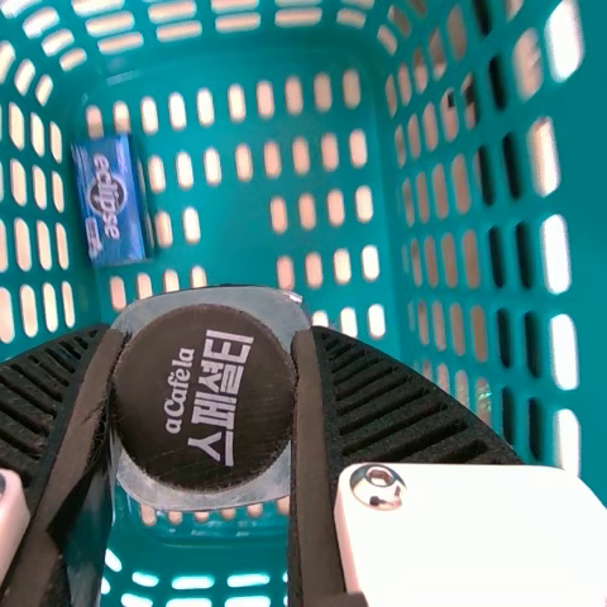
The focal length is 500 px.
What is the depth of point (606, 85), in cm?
13.7
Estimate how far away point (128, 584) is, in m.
0.294
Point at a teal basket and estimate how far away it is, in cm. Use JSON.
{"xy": [421, 165], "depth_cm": 25.4}
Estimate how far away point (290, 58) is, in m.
0.303
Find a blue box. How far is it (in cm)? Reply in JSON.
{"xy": [111, 205], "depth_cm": 29.3}
